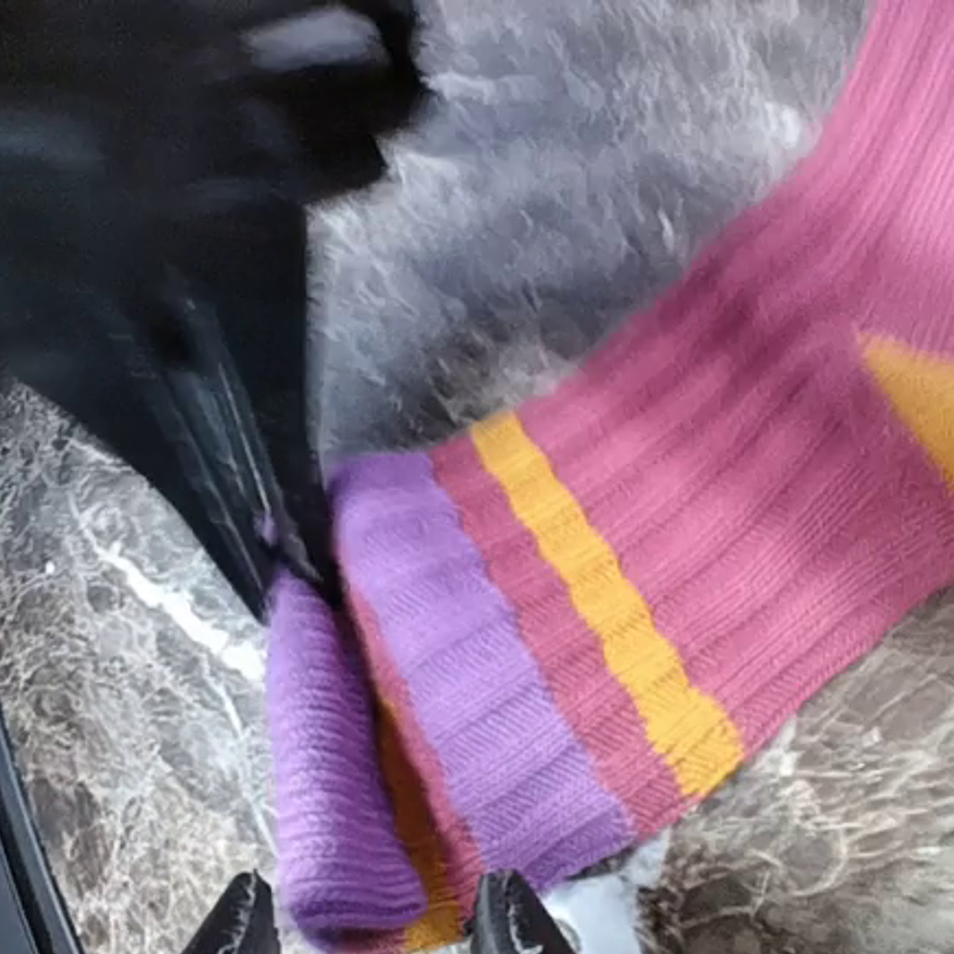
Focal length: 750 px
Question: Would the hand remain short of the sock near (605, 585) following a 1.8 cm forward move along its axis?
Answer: yep

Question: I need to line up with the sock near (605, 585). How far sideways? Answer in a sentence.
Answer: It comes to 3.7 cm right.

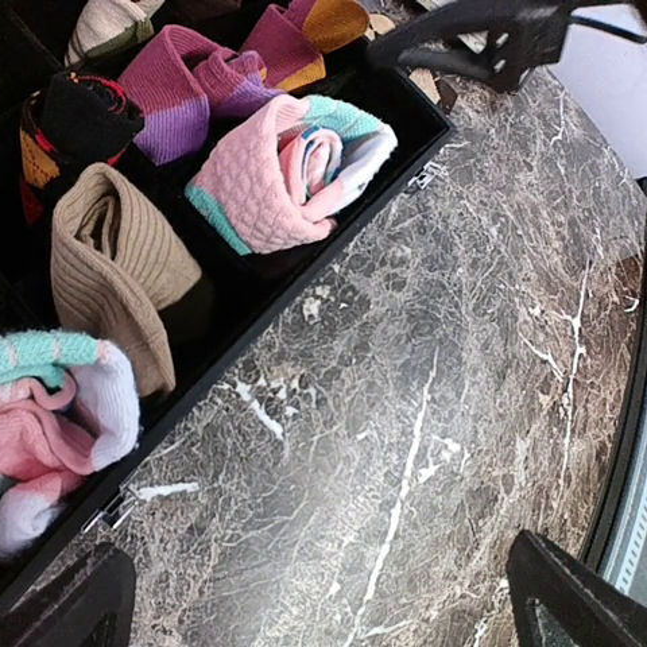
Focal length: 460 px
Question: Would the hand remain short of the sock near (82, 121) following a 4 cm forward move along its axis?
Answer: yep

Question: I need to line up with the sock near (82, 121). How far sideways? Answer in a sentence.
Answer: It comes to 8.9 cm left.

